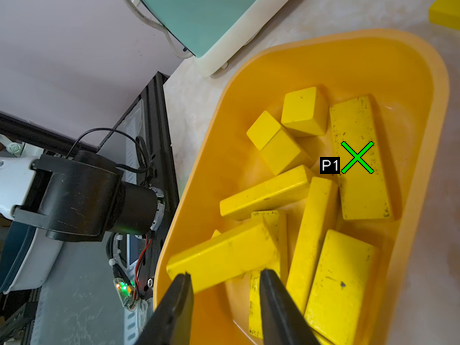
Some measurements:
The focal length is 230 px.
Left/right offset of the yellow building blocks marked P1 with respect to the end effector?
9.9 cm to the right.
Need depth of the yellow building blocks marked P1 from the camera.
About 17.1 cm.
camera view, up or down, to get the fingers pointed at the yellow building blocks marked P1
Up.
